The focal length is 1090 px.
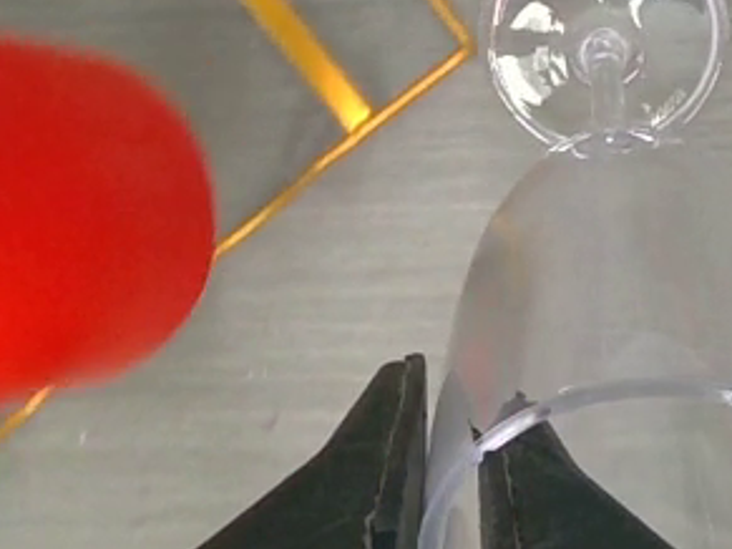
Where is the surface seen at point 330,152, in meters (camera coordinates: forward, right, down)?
(0.405, -0.012, -0.045)

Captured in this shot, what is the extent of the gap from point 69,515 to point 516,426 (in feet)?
1.300

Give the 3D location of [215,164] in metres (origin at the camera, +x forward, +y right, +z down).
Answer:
(0.450, -0.060, -0.044)

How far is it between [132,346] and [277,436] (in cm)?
22.3

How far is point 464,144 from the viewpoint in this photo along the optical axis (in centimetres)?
43.8

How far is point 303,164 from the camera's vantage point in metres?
0.446

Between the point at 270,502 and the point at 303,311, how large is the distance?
1.174 feet

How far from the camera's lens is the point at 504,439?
117mm

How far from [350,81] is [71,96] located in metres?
0.233

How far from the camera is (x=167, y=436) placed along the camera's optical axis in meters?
0.468

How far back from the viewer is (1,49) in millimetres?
212

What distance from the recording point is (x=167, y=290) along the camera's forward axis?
0.250 meters

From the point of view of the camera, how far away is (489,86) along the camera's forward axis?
1.424 feet

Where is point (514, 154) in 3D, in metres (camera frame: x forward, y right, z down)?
(0.437, 0.061, -0.048)

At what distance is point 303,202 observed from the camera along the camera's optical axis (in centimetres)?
44.8

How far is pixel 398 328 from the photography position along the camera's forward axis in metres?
0.451
